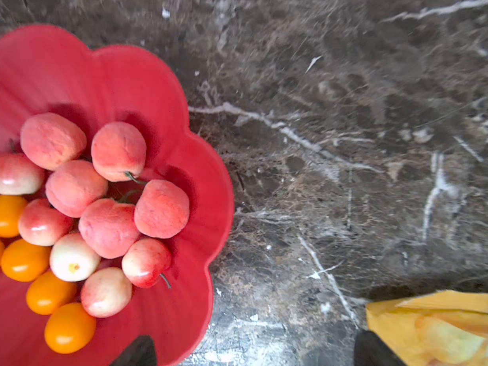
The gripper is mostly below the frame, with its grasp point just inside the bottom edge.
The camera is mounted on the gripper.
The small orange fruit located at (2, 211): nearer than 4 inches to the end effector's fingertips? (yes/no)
No
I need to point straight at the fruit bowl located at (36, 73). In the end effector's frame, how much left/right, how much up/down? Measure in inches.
6.7 inches to the left, then 3.0 inches up
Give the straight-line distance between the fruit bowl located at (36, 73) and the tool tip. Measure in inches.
9.6 inches
